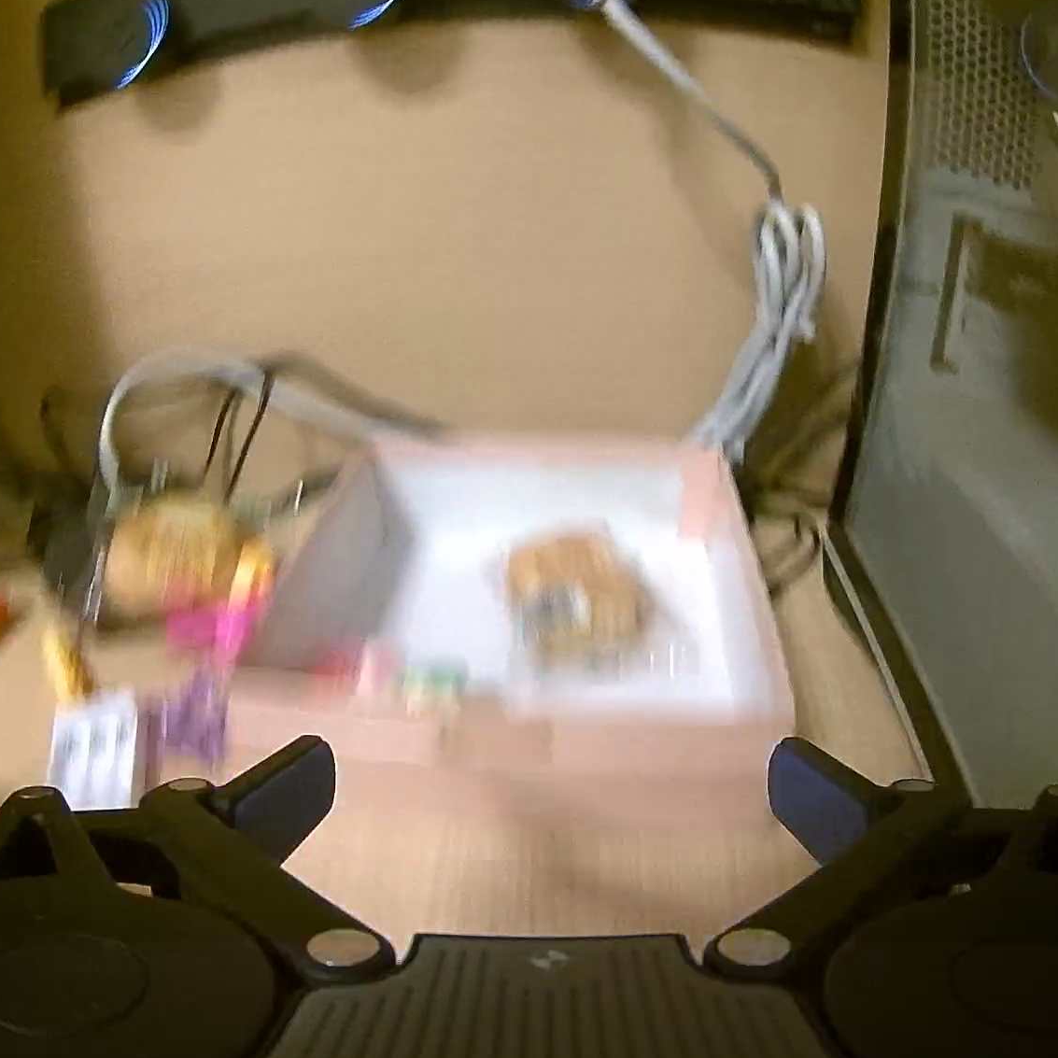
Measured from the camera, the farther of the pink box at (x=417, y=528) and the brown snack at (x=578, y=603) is the pink box.
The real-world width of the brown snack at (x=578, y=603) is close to 6 centimetres.
